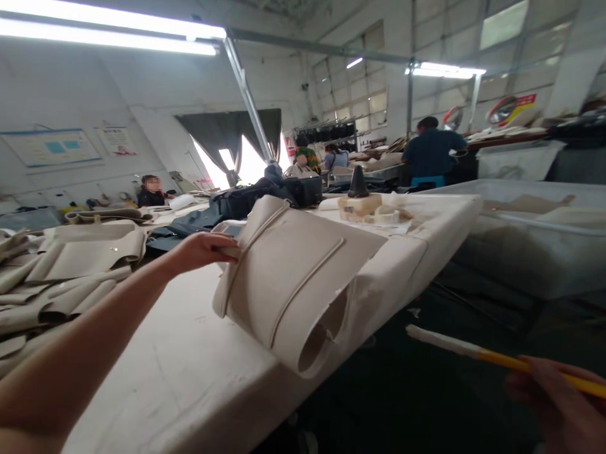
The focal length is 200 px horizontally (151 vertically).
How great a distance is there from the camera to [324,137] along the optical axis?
23.620 ft

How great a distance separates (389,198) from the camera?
2.868 feet

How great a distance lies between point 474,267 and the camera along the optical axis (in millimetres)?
994

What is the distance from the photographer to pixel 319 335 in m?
0.266

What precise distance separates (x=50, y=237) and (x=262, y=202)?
3.521 ft

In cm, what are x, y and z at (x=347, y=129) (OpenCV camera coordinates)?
(169.3, -523.4, 851.3)

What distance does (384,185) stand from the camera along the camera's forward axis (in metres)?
1.419

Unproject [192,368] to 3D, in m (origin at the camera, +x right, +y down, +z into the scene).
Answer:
(-0.168, 0.286, 0.279)

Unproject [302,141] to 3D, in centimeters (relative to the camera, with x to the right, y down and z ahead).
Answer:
(-3.7, -173.7, 313.1)

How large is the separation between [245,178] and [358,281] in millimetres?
7586

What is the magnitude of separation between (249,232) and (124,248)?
2.463 ft

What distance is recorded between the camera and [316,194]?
3.749 ft

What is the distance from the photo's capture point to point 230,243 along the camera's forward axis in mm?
304

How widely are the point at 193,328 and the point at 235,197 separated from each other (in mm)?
819

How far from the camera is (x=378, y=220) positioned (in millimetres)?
713

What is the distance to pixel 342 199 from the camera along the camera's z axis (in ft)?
2.558
